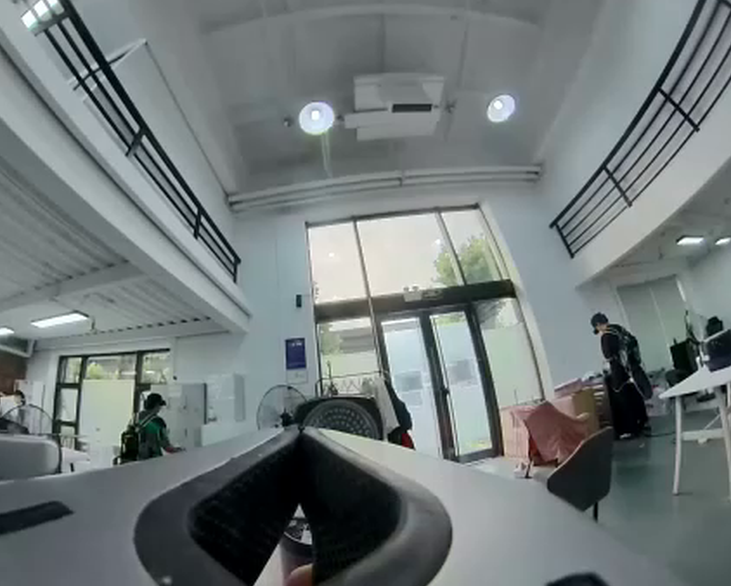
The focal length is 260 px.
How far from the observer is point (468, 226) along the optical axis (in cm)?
518.5

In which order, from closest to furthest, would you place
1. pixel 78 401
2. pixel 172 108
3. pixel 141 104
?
pixel 141 104 → pixel 172 108 → pixel 78 401

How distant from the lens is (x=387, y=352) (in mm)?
4046

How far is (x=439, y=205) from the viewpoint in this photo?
5202mm

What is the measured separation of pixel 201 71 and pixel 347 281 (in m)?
4.056

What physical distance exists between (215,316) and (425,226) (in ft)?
13.269

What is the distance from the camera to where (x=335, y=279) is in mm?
4434

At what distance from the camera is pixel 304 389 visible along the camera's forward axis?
3.451 meters

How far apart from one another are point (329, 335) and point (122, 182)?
3.334 meters

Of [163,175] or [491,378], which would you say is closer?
[163,175]

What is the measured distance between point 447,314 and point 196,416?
411.5cm

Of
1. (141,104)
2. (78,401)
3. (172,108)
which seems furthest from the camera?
(78,401)

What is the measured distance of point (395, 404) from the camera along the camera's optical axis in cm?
322.2

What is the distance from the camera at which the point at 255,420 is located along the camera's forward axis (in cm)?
319.3

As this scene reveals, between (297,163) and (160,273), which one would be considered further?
(297,163)

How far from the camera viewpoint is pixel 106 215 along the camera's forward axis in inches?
46.37

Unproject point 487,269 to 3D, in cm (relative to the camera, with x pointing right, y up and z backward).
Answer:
(225.7, 43.3, -481.5)

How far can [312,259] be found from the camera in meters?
4.561

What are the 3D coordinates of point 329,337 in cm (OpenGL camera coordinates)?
(-54.1, -69.1, -403.1)

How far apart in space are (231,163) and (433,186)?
3854 millimetres

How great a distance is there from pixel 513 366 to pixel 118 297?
19.460 ft

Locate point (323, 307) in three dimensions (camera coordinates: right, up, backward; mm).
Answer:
(-679, -238, -4205)

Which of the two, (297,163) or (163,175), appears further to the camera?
(297,163)
